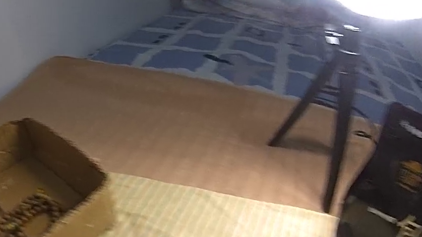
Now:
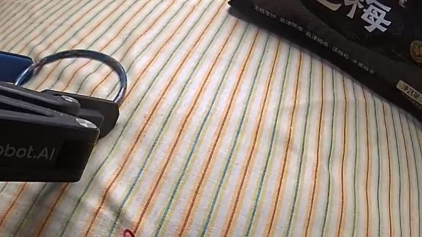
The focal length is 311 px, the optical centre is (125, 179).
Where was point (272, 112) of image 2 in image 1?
out of view
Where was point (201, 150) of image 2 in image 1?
out of view
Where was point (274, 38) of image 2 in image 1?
out of view
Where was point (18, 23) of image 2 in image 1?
out of view
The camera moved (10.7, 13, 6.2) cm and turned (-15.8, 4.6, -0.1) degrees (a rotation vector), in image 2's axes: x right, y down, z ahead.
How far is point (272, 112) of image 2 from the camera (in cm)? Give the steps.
In image 1: out of view, so can't triangulate
Depth ≈ 16.2 cm
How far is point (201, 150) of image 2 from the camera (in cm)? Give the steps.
In image 1: out of view, so can't triangulate
Depth ≈ 15.0 cm
